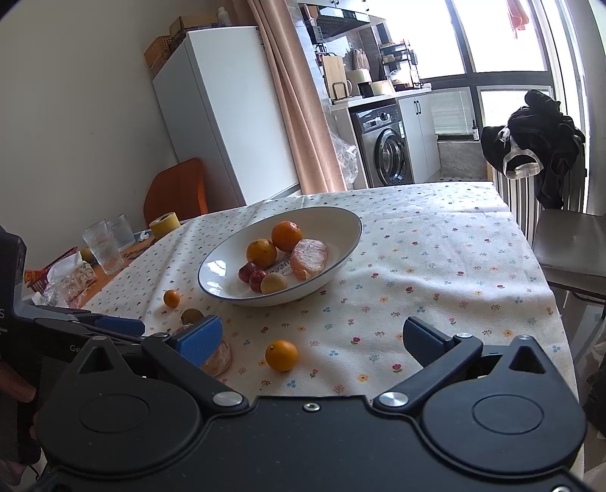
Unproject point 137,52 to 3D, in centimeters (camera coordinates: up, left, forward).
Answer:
(113.3, 99.5, 108.4)

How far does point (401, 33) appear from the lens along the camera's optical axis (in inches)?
83.21

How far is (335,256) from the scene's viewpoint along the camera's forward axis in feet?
1.073

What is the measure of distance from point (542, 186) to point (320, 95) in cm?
112.5

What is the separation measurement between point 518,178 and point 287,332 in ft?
3.578

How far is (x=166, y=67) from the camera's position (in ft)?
3.421

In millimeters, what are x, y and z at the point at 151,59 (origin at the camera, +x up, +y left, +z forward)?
(1034, 864, 1088)

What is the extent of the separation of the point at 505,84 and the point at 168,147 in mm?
2688

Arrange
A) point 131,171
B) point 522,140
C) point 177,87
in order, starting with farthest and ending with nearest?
point 131,171, point 177,87, point 522,140

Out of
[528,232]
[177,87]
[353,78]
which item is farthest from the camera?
[353,78]

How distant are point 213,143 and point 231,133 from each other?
9.9 centimetres

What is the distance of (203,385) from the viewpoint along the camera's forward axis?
60 millimetres

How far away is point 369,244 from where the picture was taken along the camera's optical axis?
35.5 centimetres

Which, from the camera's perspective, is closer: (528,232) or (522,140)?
(522,140)

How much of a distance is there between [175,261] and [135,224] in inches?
44.02

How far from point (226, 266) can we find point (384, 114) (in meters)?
1.828

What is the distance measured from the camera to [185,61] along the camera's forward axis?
93.0cm

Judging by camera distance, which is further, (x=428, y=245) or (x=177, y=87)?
(x=177, y=87)

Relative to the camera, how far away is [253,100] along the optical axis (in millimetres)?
1121

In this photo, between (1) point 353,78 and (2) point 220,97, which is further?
(1) point 353,78

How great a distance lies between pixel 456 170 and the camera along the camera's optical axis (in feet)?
8.097

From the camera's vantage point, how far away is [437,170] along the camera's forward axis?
2492mm

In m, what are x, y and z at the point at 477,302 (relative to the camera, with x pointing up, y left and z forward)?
(-0.045, -0.141, 0.207)
